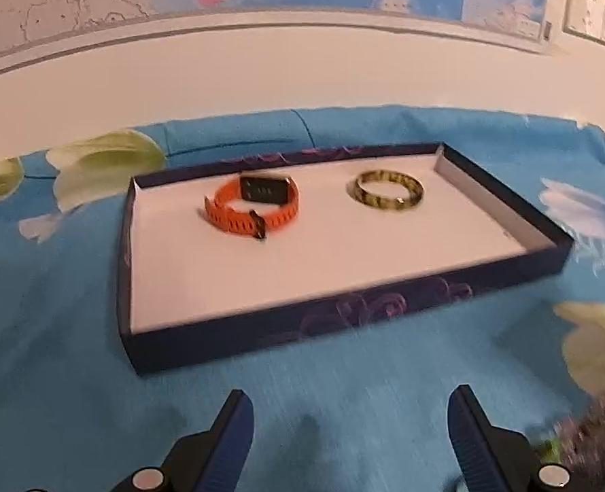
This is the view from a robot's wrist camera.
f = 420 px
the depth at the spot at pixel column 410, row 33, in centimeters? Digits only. 42.0
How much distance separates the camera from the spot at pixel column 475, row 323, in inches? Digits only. 9.2
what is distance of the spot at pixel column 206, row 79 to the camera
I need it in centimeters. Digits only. 39.4
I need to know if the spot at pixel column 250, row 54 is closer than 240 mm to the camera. no
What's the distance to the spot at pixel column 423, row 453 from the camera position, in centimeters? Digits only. 16.4
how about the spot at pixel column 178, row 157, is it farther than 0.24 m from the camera yes
